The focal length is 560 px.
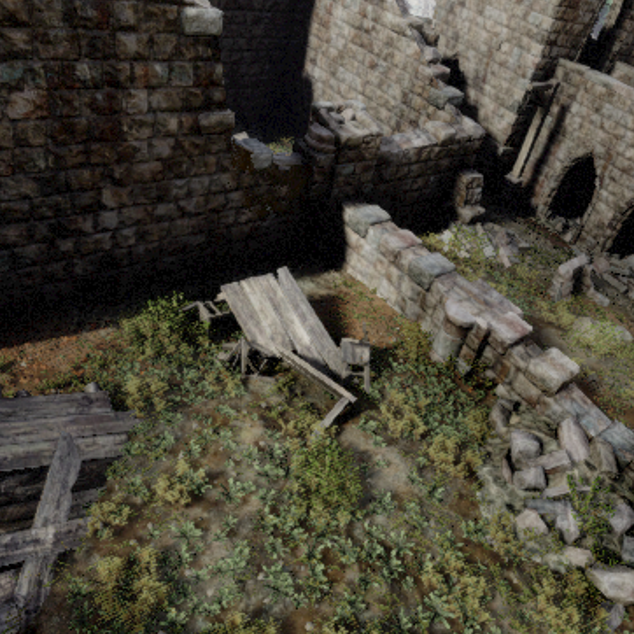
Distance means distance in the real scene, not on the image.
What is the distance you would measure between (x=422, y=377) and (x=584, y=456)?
11.0ft

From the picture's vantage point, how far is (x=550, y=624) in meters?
7.76

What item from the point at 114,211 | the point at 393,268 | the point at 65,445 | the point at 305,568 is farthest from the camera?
the point at 393,268

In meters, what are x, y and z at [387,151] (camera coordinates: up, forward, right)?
(4.42, 14.40, 1.90)

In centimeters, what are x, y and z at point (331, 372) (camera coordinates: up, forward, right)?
(-103, 1111, 33)

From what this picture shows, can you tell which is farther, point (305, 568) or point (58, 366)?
point (58, 366)

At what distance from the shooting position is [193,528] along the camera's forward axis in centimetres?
829

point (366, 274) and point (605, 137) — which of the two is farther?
point (605, 137)

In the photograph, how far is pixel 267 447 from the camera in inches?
379

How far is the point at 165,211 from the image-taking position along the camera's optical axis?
38.6ft

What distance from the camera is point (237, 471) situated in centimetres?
914

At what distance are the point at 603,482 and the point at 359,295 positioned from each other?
6613mm

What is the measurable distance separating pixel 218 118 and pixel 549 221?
581 inches

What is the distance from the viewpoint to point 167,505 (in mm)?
8569

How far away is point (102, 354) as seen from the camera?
427 inches

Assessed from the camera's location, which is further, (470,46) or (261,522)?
(470,46)

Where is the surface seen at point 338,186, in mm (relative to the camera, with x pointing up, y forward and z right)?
(3307, 13785, 580)

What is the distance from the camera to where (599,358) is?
12958 millimetres

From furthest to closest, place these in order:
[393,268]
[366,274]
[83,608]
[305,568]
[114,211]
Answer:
[366,274] → [393,268] → [114,211] → [305,568] → [83,608]

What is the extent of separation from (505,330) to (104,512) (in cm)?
762

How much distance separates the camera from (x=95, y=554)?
787 centimetres

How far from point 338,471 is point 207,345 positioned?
12.8ft

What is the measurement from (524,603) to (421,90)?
14368 millimetres
